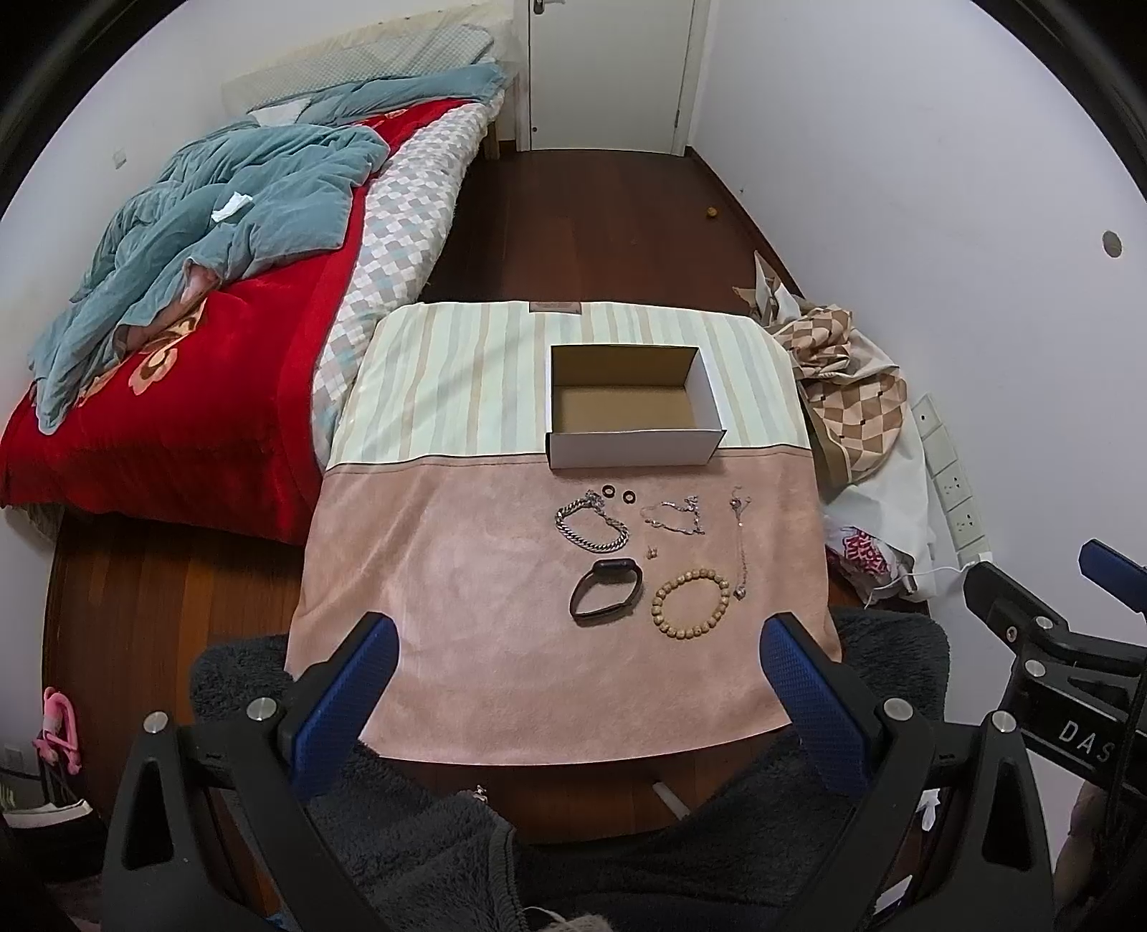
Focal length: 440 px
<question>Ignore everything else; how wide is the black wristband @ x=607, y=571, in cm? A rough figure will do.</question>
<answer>7 centimetres or so.</answer>
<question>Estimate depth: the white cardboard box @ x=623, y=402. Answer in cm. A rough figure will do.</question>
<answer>It's 52 centimetres away.</answer>
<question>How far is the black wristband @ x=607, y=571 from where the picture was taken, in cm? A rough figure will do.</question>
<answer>About 42 centimetres.</answer>
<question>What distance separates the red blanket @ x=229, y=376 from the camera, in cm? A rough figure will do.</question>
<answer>Its depth is about 45 centimetres.</answer>
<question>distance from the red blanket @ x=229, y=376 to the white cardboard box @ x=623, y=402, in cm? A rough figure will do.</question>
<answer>Straight line: 54 centimetres.</answer>
